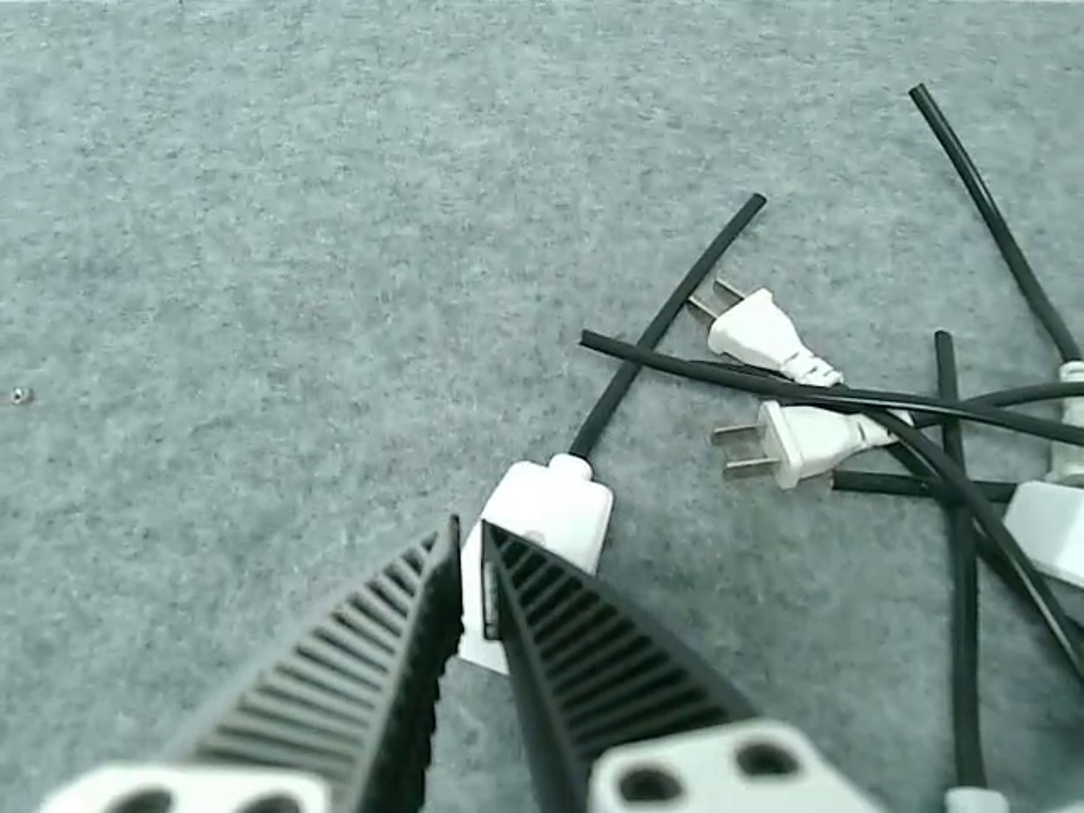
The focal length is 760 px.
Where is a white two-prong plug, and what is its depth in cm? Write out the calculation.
Location: (803, 441)
Endpoints: (787, 406), (817, 472)
Apparent size = √((817 − 787)² + (472 − 406)²) = 72 px
Actual size ≈ 2.0 cm
Depth = focal length × actual size ÷ apparent size = 760 × 2.0 ÷ 72 = 21.1 cm
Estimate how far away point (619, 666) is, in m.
0.091
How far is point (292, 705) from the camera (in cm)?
8.4
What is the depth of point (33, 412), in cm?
22.6
